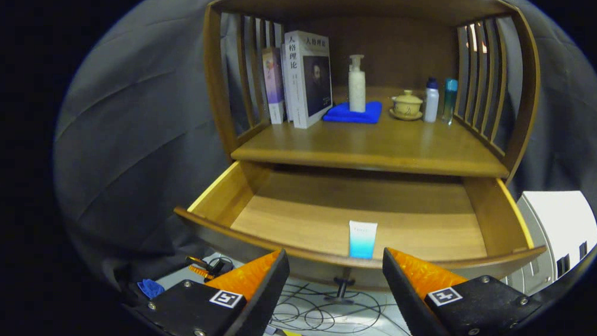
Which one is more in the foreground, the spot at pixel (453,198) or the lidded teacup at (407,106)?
The spot at pixel (453,198)
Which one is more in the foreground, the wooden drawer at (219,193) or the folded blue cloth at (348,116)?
The wooden drawer
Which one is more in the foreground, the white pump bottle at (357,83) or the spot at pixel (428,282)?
The spot at pixel (428,282)
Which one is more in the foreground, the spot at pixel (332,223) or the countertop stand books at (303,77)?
The spot at pixel (332,223)
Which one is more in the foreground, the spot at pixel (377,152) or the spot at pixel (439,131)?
The spot at pixel (377,152)
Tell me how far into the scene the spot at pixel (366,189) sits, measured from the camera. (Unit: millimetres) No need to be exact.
394 mm
